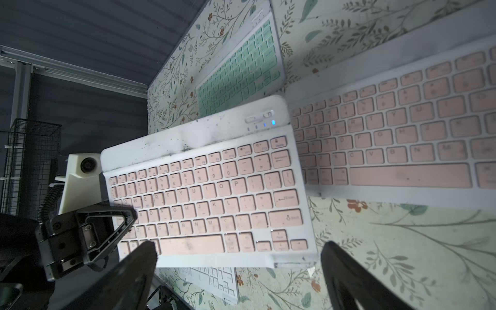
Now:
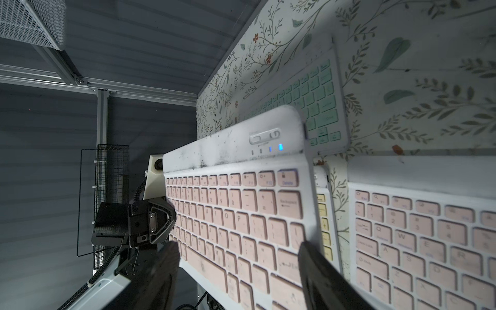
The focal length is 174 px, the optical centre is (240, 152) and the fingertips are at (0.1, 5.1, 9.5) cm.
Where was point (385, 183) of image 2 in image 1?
[309, 95]
